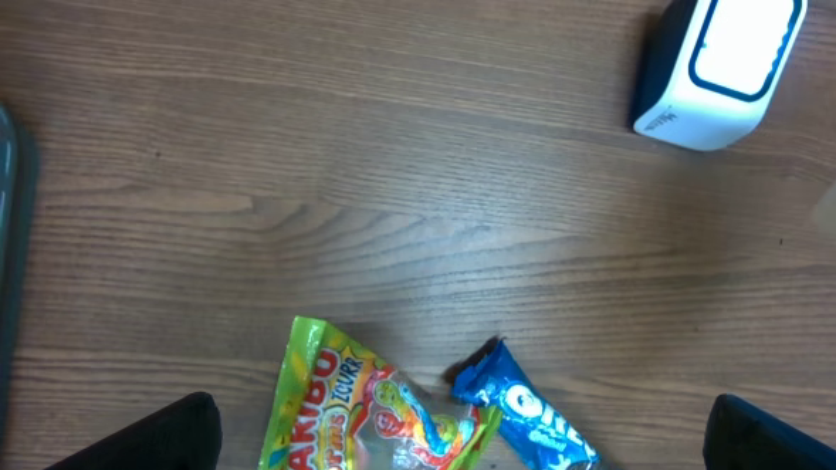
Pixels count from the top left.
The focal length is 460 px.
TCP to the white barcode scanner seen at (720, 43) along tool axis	31.0 centimeters
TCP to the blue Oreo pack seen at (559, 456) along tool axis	17.8 centimeters
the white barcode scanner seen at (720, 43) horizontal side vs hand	right
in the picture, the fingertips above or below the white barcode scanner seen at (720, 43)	below
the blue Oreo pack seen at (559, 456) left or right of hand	right
